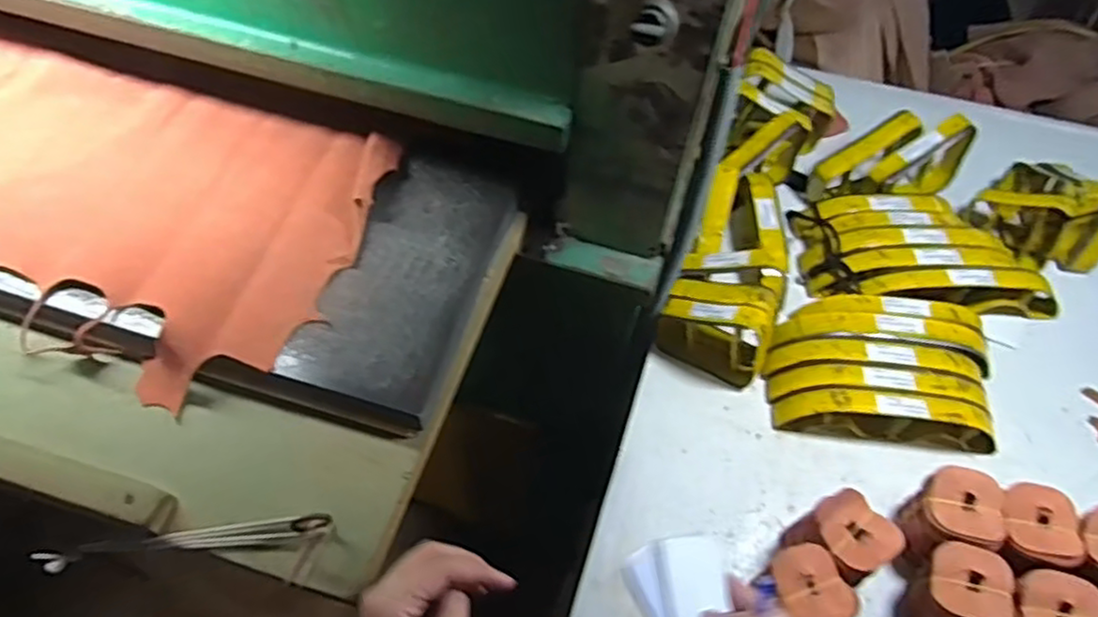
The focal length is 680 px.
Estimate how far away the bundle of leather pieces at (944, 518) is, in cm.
65.3
